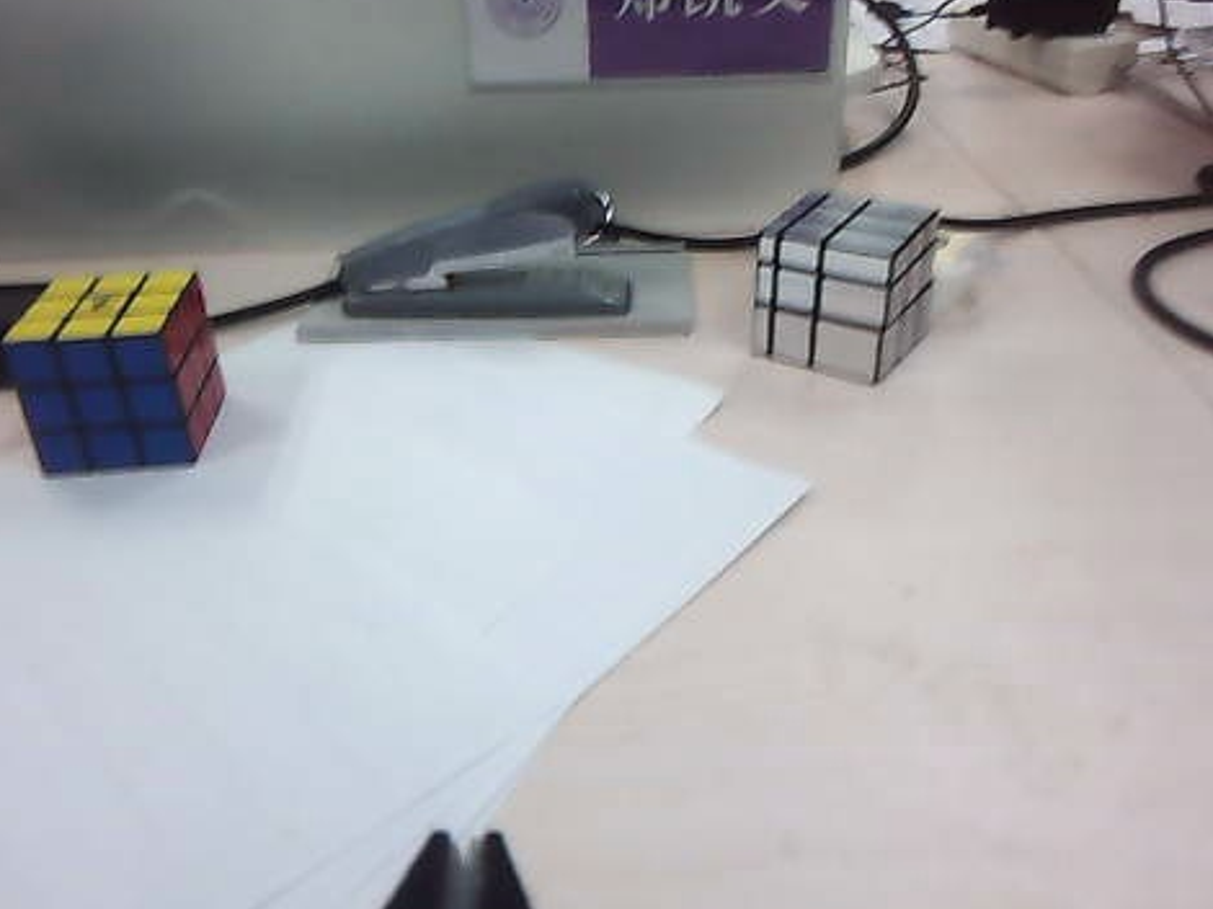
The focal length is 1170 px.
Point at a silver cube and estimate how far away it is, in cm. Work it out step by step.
Location: (847, 282)
Endpoints: (753, 271), (931, 301)
Apparent size = √((931 - 753)² + (301 - 271)²) = 181 px
Real size ≈ 7.7 cm
Distance = focal length × real size / apparent size = 1170 × 7.7 / 181 = 49.8 cm
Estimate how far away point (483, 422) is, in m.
0.46
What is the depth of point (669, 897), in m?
0.27
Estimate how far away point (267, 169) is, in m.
0.61
